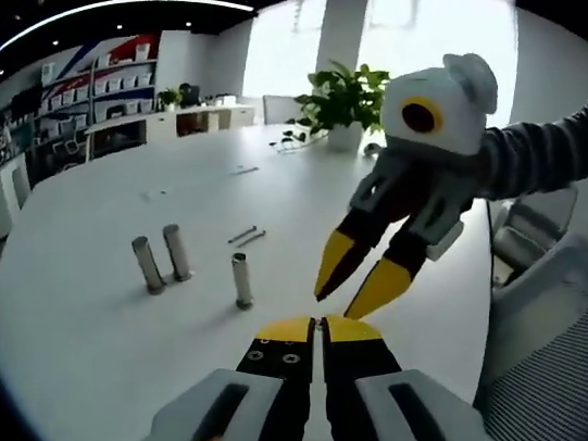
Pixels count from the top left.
Query: Which is farther away in this picture, the spot at pixel <217, 394> or the spot at pixel <464, 228>?
Result: The spot at pixel <464, 228>
Query: Which is farther away in this picture, the spot at pixel <400, 59> or the spot at pixel <215, 96>?
Result: The spot at pixel <215, 96>
Query: Which is farther away in this picture, the spot at pixel <468, 204> or the spot at pixel <284, 60>?
Result: The spot at pixel <284, 60>
Query: What's the depth to the spot at pixel <274, 151> (millimeters)?
Result: Roughly 761 millimetres
Query: Kindly provide the distance between the spot at pixel <215, 96> and the spot at pixel <217, 394>. I need it in millimeters.
Result: Roughly 4206 millimetres
Query: Checking: how far is the spot at pixel <274, 151> from the spot at pixel <284, 60> (millimeters)?
Result: Roughly 3192 millimetres
